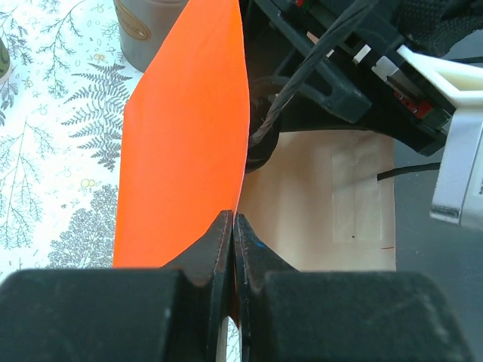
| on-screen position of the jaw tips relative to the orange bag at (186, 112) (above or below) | below |
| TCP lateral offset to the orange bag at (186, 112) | 0.03 m to the left |
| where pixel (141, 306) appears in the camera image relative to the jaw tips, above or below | below |
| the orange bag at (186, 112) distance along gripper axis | 0.07 m |
